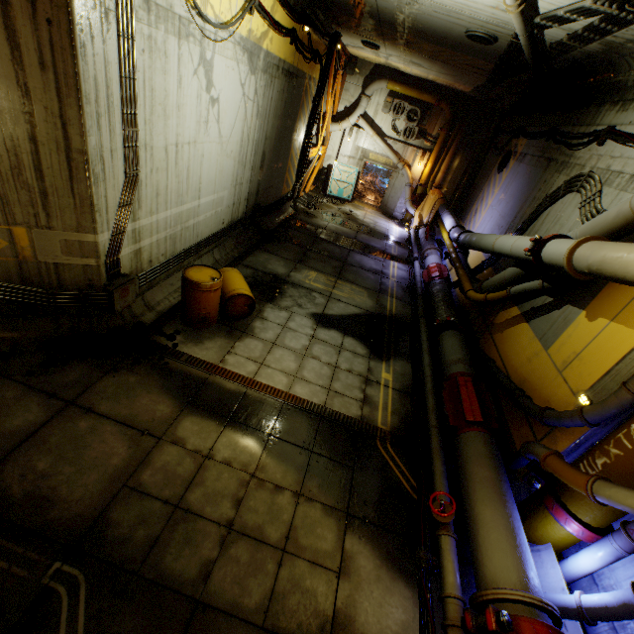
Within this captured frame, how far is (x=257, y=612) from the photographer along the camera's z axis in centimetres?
352

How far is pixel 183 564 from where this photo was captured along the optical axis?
3.68 m

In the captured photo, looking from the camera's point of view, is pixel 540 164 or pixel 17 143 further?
pixel 540 164

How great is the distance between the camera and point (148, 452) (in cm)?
458

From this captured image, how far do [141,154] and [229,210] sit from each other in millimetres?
4107

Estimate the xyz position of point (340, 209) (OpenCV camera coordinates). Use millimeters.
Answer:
(1359, -6273, 18500)

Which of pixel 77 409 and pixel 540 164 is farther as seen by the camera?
pixel 540 164

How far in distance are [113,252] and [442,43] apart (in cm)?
1130

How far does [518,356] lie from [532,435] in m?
1.89

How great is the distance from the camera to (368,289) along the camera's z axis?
10891mm

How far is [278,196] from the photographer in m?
13.6

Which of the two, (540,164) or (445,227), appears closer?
(540,164)

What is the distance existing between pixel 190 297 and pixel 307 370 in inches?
113

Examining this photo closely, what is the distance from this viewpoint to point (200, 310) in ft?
21.9

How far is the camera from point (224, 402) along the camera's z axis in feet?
18.4

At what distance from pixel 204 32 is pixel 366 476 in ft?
27.1

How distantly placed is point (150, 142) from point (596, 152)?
9207 mm

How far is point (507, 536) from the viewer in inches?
166

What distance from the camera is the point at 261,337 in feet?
24.0

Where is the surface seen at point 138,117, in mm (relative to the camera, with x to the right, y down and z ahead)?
(-2803, -3129, 4969)

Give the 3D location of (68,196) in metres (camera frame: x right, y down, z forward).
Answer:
(-3.60, -1.75, 4.60)

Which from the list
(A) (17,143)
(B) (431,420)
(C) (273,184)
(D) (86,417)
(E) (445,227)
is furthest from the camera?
(E) (445,227)

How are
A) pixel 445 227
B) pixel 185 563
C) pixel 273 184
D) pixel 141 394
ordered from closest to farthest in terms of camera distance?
pixel 185 563 < pixel 141 394 < pixel 273 184 < pixel 445 227
